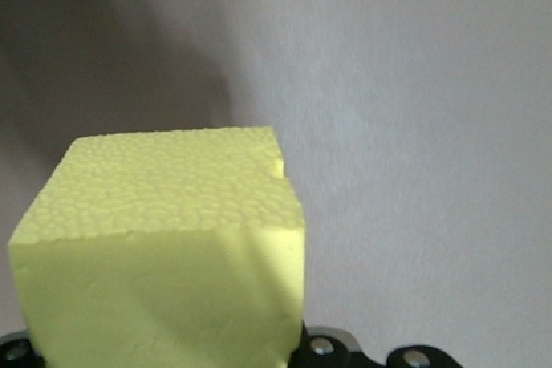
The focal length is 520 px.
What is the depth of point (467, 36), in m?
0.207
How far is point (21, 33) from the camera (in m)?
0.201
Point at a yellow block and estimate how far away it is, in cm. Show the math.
Position in the image: (158, 246)
Endpoints: (13, 276), (303, 276)
Apparent size = 303 - 13 = 290 px
Real size: about 5.9 cm
Distance = focal length * real size / apparent size = 520 * 5.9 / 290 = 10.6 cm
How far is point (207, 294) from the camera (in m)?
0.106
